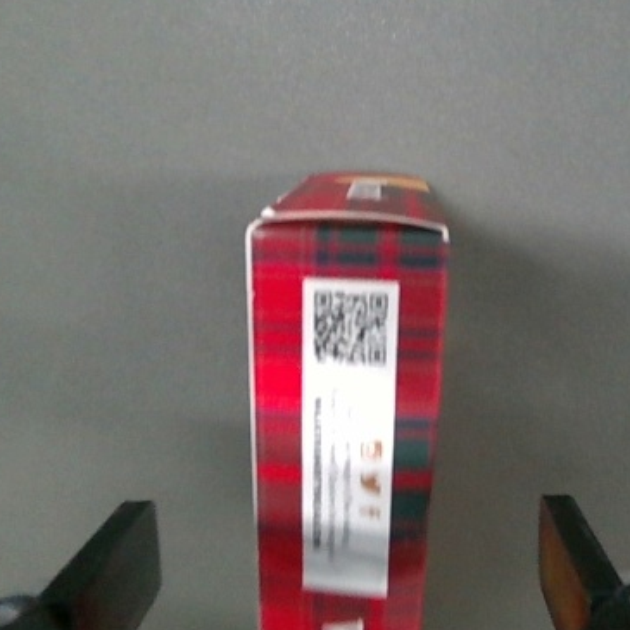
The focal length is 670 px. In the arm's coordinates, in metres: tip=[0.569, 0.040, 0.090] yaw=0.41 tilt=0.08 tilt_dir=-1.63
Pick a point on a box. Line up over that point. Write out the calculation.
Box: at (349, 435)
Going straight down, the gripper lands at: (343, 502)
Error right in the picture ≈ 0.003 m
Error up in the picture ≈ 0.024 m
Picture right, in the arm's axes = (cos(yaw), sin(yaw)) = (cos(0.41), sin(0.41)) = (0.917, 0.399)
Picture up, in the arm's axes = (-sin(yaw), cos(yaw)) = (-0.399, 0.917)
Move = error right × picture right + error up × picture up = 0.003 × (0.917, 0.399) + 0.024 × (-0.399, 0.917) = (-0.007, 0.023) m
New position = tip + move = (0.569, 0.040) + (-0.007, 0.023) = (0.562, 0.063) m
Distance to move = √((-0.007)² + 0.023²) = 0.024 m
Lined up before the move (within 0.02 m)? 0.024 ≥ 0.02, so no
